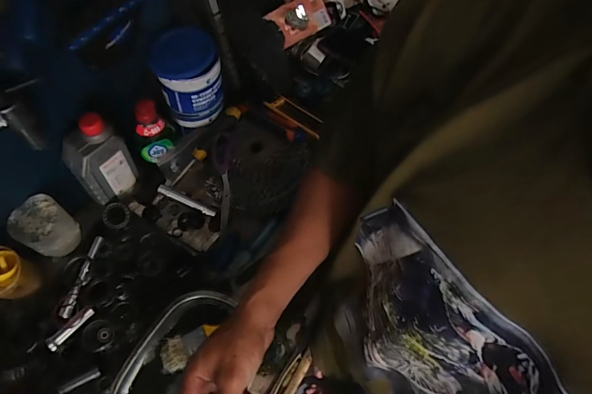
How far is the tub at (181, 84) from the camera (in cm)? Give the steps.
Edges: (186, 26), (186, 128)
Physical size ≈ 16.9 cm
Apparent size = 128 − 26 = 102 px
Focal length ≈ 370 px
Depth = focal length × physical size / apparent size = 370 × 16.9 / 102 = 61.3 cm
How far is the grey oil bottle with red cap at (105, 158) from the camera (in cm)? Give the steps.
Edges: (78, 120), (133, 191)
Physical size ≈ 13.6 cm
Apparent size = √((133 − 78)² + (191 − 120)²) = 90 px
Depth = focal length × physical size / apparent size = 370 × 13.6 / 90 = 55.9 cm
